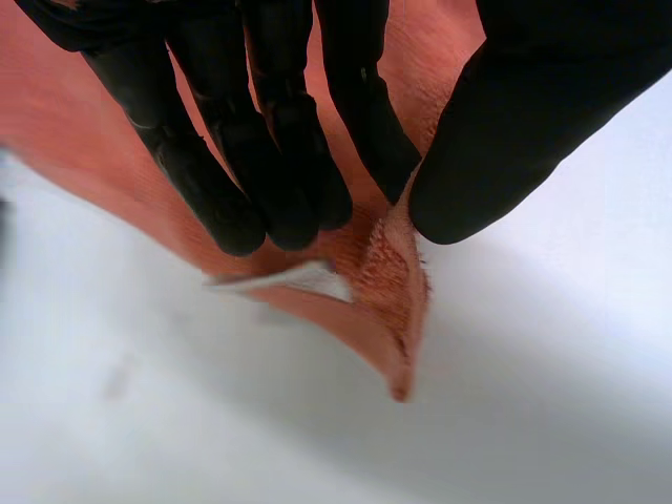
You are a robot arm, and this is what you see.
> What's the depth of the spot at pixel 513,349 in this frame, in millimetres?
~220 mm
> Please compute the straight-line distance between the spot at pixel 513,349 and the spot at pixel 131,453. (Unit: millimetres)
~225 mm
> Give me the depth of the spot at pixel 96,475. (Unit: millimetres)
~237 mm
> Tell me the distance from the camera to the spot at pixel 191,413. (Unit: millimetres)
~237 mm
